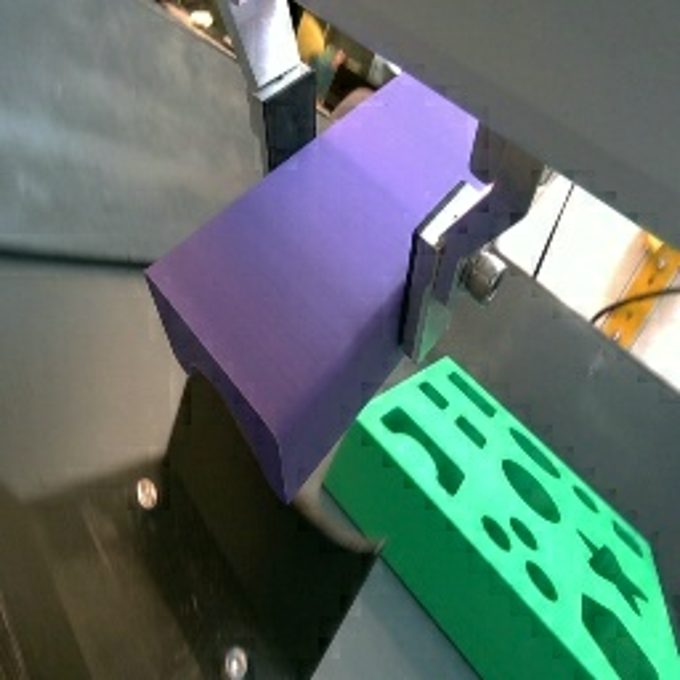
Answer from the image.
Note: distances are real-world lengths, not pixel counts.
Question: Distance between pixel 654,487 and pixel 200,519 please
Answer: 19.3 in

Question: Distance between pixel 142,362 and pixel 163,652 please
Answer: 6.3 in

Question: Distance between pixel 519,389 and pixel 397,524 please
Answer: 12.9 in

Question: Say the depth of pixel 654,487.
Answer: 17.8 in

